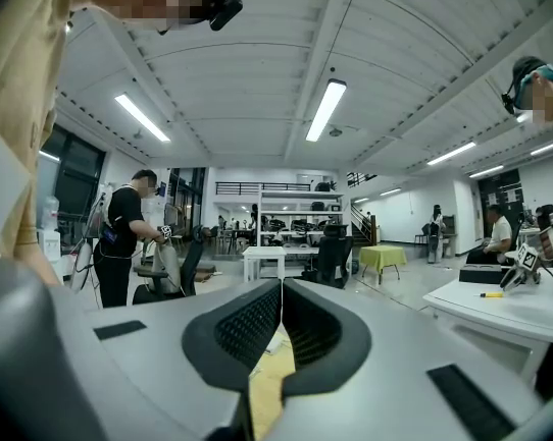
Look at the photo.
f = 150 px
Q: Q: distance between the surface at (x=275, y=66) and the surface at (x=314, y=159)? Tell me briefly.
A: About 9.0 ft.
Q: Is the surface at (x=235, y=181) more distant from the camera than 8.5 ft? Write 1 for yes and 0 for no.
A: 1
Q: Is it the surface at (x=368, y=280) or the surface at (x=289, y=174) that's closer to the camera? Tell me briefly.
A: Should be the surface at (x=368, y=280).
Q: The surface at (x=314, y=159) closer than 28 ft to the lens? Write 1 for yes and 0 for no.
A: 1
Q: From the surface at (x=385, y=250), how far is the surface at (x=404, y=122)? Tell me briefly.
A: I get 8.1 ft.
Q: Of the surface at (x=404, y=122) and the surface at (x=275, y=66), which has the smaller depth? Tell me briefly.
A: The closer one is the surface at (x=275, y=66).
